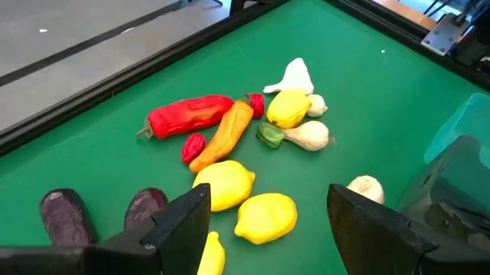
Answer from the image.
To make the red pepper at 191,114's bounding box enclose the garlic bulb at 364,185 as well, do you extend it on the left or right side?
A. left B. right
B
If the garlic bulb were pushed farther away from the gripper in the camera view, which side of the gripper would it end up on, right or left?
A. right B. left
A
